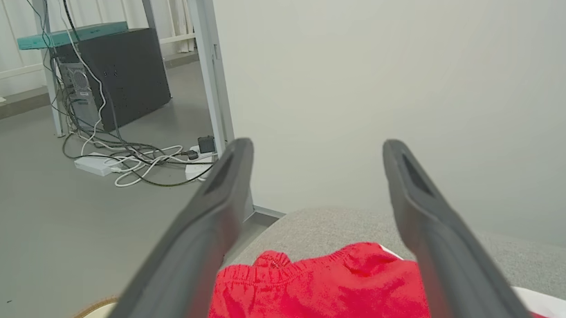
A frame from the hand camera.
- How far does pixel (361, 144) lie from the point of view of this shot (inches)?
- 27 inches
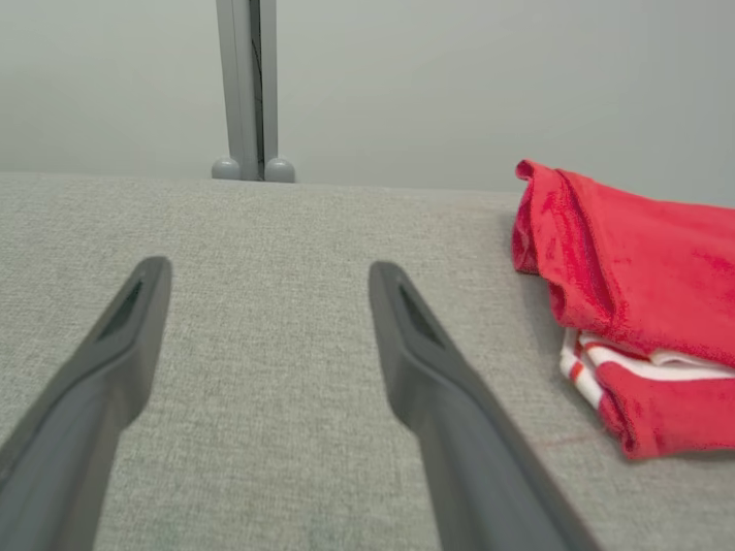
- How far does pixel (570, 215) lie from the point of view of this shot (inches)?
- 11 inches
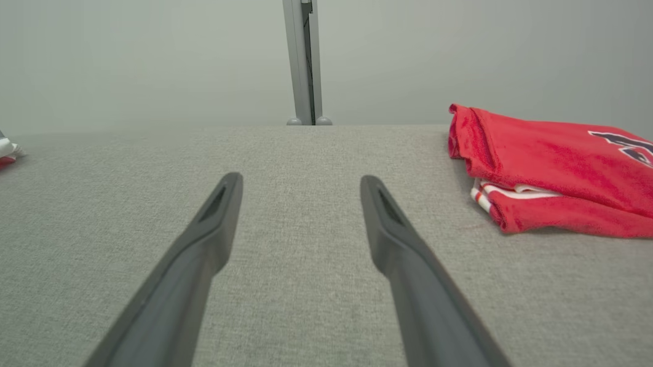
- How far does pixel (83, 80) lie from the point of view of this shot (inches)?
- 28 inches
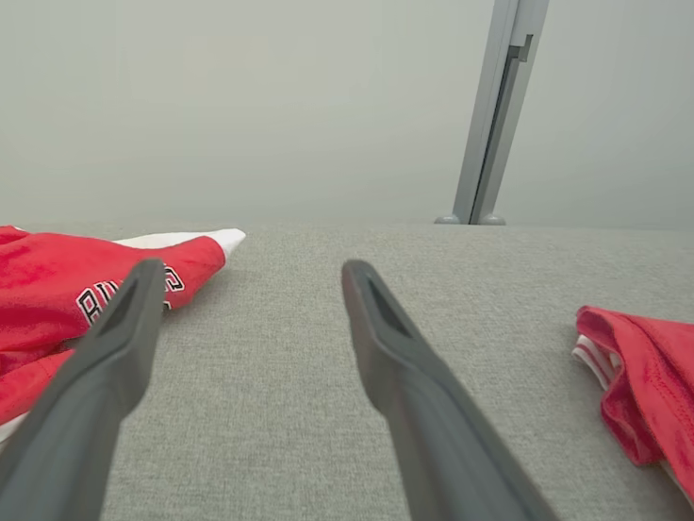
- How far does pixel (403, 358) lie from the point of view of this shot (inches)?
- 3 inches
